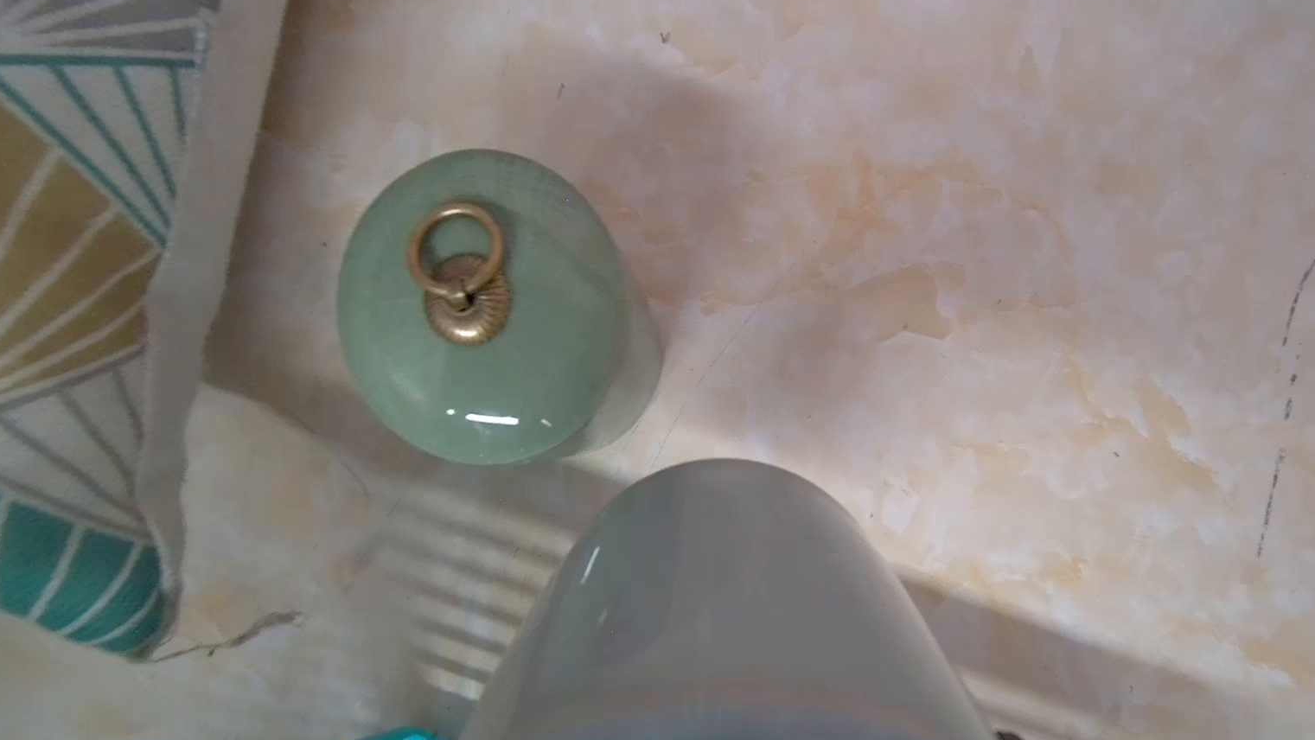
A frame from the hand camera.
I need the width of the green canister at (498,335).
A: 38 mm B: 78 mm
B

